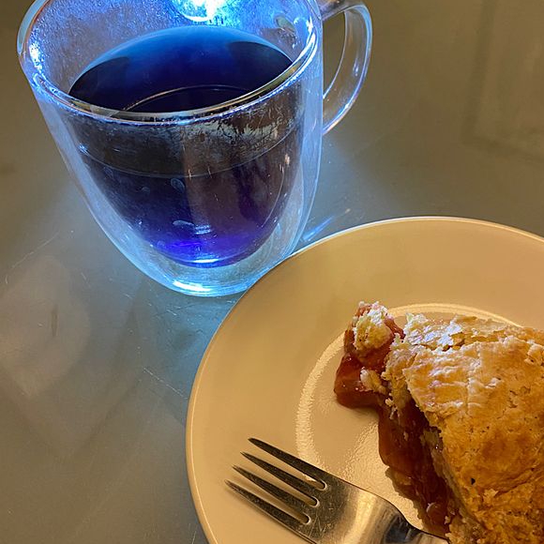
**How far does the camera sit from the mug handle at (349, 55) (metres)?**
0.386 m.

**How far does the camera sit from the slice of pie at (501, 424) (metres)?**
0.300 m.

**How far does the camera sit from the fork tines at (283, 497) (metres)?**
0.311 m.

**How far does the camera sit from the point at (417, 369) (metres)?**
0.319 m.

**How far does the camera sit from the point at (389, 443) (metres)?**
0.332 m.

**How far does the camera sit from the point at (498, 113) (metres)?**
0.456 m.

